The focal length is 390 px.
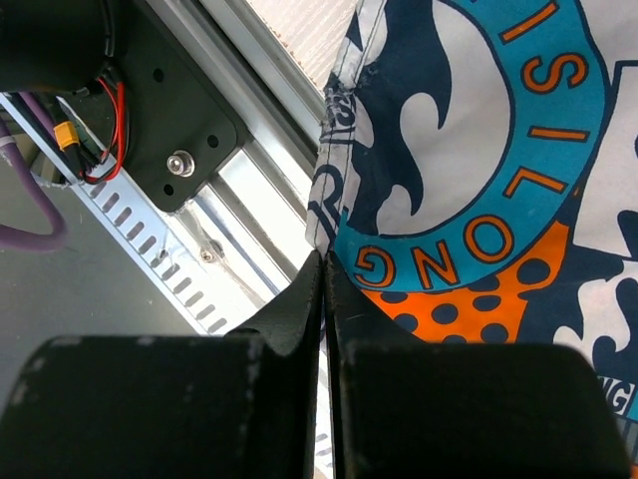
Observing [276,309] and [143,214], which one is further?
[143,214]

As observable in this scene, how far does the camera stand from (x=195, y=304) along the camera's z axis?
27.4cm

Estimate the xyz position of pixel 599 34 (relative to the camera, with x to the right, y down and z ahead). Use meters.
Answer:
(0.112, -0.084, 0.163)

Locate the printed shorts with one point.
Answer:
(478,150)

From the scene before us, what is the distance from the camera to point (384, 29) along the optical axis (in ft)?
0.575

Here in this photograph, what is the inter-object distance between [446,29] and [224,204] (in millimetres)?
150

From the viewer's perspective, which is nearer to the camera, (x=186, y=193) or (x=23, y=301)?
(x=186, y=193)

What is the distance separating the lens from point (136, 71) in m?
0.222

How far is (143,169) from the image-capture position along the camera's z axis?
242 millimetres

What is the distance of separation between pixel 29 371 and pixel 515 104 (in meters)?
0.194

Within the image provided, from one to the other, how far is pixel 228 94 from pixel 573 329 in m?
0.214

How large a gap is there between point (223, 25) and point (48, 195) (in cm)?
18.1

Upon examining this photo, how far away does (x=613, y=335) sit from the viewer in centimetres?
19.2

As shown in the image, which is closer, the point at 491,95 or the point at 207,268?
the point at 491,95

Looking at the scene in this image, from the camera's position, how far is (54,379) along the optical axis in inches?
1.42

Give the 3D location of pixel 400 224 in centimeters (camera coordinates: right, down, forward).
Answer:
(3.7, -0.8, 19.5)

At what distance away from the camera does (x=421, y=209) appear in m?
0.195

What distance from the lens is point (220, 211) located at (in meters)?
0.245
